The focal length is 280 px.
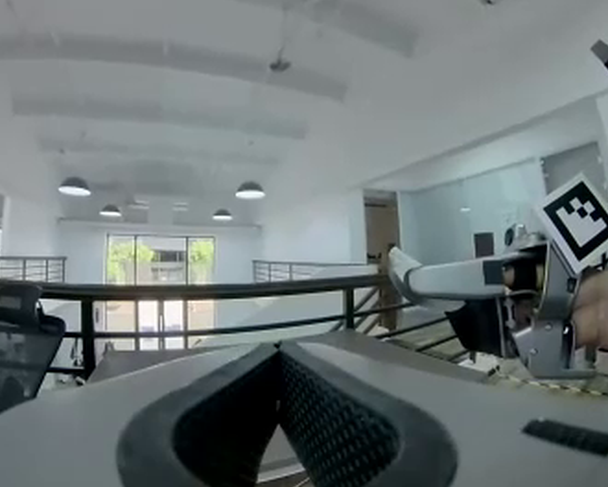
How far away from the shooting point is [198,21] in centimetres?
255.6

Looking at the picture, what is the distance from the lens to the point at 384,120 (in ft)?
12.214

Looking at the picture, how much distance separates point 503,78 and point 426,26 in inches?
48.45

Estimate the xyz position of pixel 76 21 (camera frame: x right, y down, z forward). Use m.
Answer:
(-2.744, -2.623, 2.088)

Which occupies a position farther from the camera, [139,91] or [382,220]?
[382,220]

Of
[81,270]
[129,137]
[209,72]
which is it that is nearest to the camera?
[209,72]

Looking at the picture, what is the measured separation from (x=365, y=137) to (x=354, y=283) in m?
3.160

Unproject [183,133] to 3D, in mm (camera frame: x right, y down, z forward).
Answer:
(-2501, -2247, 5162)

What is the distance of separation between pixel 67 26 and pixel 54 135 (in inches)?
125.22

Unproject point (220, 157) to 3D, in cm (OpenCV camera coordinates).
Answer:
(-201.9, -205.1, 630.7)

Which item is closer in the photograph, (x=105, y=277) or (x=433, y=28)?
(x=433, y=28)

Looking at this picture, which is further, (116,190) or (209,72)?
(116,190)

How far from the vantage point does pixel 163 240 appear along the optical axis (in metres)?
7.125

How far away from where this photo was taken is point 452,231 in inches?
200.66

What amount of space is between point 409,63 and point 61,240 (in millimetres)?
8775

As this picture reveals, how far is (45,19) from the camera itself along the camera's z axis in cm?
188.1

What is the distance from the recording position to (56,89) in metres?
3.189

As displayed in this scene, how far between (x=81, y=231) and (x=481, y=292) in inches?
337.79

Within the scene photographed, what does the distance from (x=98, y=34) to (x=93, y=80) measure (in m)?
1.092

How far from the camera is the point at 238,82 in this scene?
3.835 m

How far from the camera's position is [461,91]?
2.605 meters

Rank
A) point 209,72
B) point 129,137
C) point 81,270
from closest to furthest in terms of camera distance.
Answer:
point 209,72 → point 129,137 → point 81,270

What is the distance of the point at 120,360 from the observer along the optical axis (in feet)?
3.109
